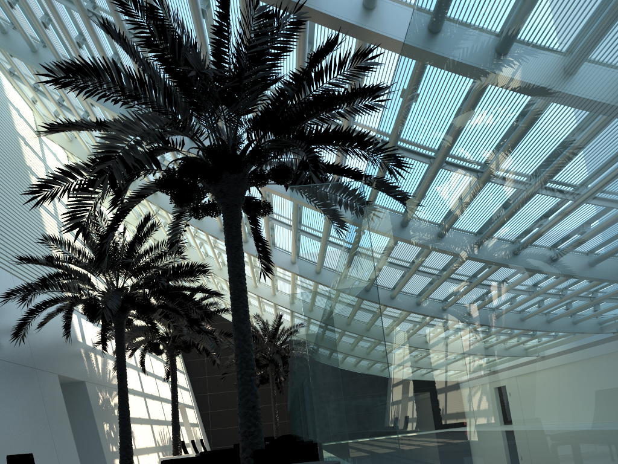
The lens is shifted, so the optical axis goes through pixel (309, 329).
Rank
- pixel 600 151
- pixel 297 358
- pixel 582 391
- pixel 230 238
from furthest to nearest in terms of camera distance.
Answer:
pixel 230 238, pixel 297 358, pixel 582 391, pixel 600 151

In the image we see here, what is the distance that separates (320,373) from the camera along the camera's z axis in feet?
11.0

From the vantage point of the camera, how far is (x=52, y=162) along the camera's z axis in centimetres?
2028

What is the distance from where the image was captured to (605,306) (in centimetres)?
110

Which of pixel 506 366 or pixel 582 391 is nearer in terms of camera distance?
pixel 582 391

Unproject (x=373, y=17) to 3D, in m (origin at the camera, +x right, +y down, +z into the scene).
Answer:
(0.88, -4.24, 7.14)

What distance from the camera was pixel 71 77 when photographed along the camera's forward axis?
5.46m

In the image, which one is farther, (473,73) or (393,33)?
(393,33)

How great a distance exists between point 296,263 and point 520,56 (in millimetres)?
17898

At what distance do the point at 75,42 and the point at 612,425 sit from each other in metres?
14.0

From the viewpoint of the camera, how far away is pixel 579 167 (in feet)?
3.73

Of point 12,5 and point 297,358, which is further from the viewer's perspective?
point 12,5

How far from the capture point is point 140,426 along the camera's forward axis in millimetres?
20478

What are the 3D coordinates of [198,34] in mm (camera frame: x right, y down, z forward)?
(-1918, -5138, 9165)

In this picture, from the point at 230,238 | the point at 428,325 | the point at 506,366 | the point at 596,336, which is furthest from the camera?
the point at 230,238

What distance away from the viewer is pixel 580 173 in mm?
1134

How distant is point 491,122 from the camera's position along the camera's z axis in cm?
154

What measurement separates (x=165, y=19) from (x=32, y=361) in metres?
9.52

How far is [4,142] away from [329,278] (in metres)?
16.4

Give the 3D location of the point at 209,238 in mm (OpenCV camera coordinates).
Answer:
(-4018, -3706, 21294)

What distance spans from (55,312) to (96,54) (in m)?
6.28

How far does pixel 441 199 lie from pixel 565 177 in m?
0.87

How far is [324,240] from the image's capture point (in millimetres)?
3512
